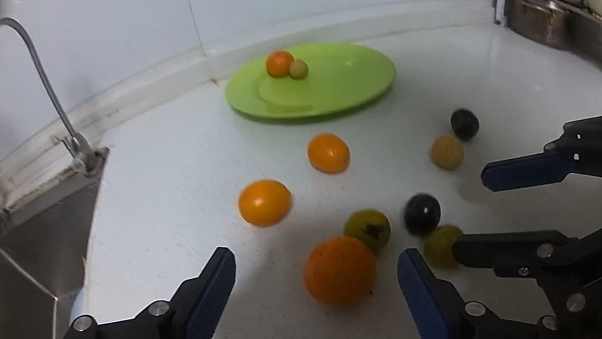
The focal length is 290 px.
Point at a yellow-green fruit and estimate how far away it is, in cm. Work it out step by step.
Location: (369, 226)
Edges: (350, 216), (388, 239)
Apparent span = √((388 - 350)² + (239 - 216)²) = 44 px
Actual span ≈ 2.7 cm
Distance = focal length · actual span / apparent span = 290 · 2.7 / 44 = 17.8 cm
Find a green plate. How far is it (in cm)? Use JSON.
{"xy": [346, 77], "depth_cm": 35.6}
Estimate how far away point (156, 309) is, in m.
0.07
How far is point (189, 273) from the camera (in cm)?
18.3
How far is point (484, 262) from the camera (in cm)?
10.8
